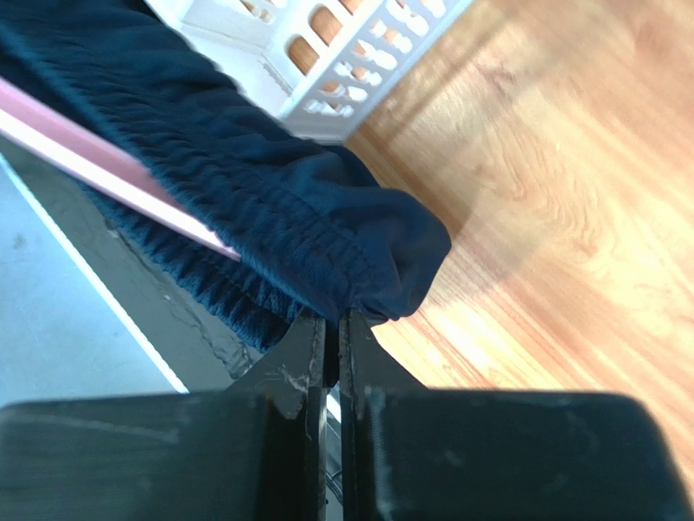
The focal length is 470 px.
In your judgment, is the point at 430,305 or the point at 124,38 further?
the point at 430,305

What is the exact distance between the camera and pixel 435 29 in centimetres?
26.1

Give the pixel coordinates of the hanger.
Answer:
(47, 141)

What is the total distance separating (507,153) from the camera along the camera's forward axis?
27.2cm

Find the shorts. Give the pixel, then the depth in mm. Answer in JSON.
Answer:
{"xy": [286, 207], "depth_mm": 122}

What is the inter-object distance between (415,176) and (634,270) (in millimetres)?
135

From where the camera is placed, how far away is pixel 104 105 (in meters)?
0.123

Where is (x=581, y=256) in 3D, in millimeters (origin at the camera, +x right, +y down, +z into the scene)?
(134, -2, 267)

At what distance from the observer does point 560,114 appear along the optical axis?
0.256 meters

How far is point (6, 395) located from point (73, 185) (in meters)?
0.312

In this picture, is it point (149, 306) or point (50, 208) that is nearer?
point (149, 306)

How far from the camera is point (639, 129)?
9.56 inches

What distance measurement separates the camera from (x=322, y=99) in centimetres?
23.9

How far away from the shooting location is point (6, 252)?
48.7cm

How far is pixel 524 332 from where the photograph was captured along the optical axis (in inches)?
11.42

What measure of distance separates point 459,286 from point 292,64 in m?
0.183

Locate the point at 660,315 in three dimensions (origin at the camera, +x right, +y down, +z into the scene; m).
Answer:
(0.173, 0.031, 0.258)

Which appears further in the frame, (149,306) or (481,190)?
(149,306)
